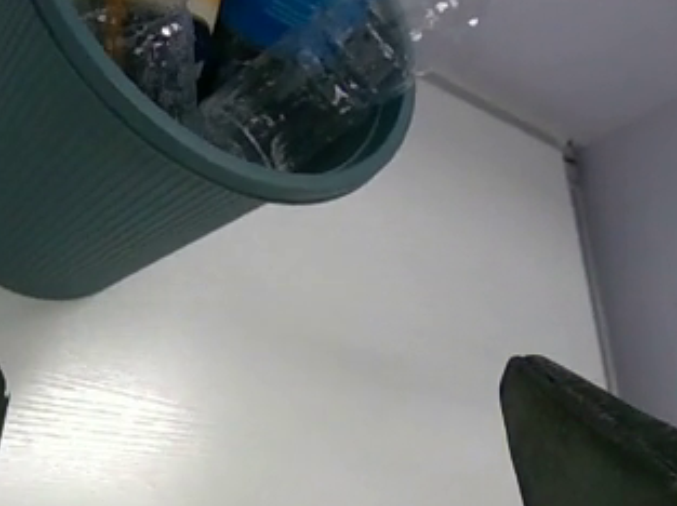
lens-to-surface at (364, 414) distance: 69.4 cm
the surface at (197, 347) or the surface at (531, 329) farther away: The surface at (531, 329)
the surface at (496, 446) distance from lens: 78.9 cm
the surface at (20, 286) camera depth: 51.9 cm
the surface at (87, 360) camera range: 54.5 cm
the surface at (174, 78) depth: 41.2 cm
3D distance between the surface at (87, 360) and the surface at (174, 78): 22.2 cm
